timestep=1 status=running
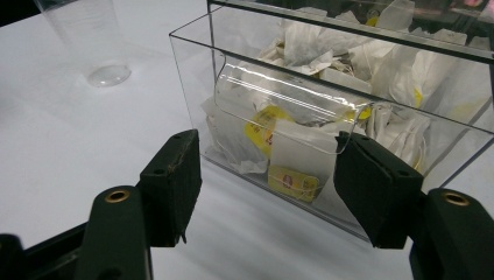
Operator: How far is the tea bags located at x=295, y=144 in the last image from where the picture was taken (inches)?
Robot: 4.9in or so.
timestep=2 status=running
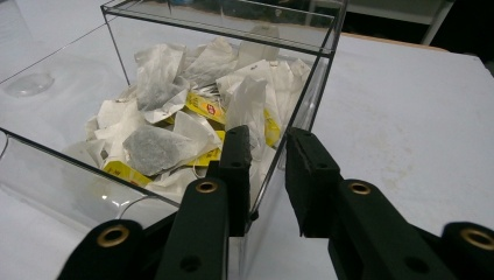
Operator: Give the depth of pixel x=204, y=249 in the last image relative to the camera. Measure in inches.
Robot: Approximately 2.0in.
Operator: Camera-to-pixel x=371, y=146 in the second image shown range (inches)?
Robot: Around 9.4in.
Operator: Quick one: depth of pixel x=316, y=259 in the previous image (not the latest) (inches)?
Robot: Estimated at 6.1in.
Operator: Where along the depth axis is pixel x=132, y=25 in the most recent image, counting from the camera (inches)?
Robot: Roughly 7.1in from the viewpoint.
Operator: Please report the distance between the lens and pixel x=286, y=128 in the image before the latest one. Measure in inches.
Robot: Pixel x=286, y=128 in the image before the latest one sits about 4.9in away.
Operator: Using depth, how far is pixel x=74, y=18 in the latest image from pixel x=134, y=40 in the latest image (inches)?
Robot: Approximately 12.9in.
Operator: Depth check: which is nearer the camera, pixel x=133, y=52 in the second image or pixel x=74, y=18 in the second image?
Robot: Going with pixel x=133, y=52 in the second image.
